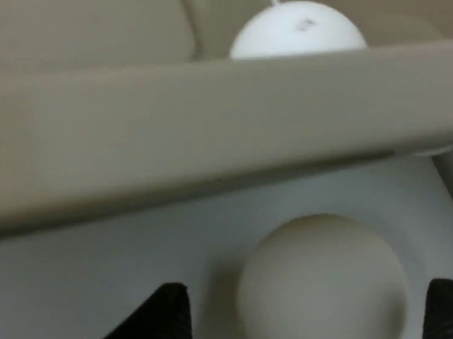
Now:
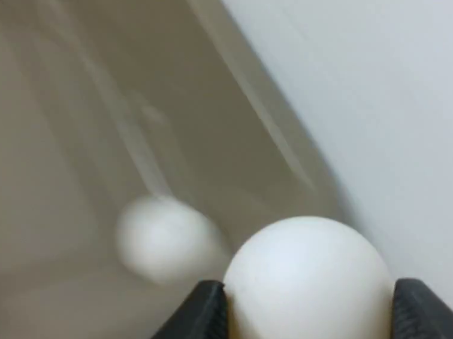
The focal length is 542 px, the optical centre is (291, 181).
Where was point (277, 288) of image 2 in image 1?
moved
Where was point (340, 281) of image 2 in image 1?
moved
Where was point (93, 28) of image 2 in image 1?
out of view
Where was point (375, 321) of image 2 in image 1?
moved
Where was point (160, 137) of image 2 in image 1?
out of view
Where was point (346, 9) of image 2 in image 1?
out of view
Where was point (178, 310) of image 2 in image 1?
on the gripper
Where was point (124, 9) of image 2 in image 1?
out of view
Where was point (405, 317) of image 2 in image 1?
on the gripper
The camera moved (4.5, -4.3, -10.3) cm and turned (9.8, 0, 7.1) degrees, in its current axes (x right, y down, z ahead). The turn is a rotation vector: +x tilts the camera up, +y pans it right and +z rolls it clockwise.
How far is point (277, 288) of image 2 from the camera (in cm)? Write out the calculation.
Match in image 1: it moved, so can't triangulate
Depth ≈ 11.0 cm
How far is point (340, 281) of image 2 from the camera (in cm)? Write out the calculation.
Match in image 1: it moved, so can't triangulate
Depth ≈ 11.1 cm
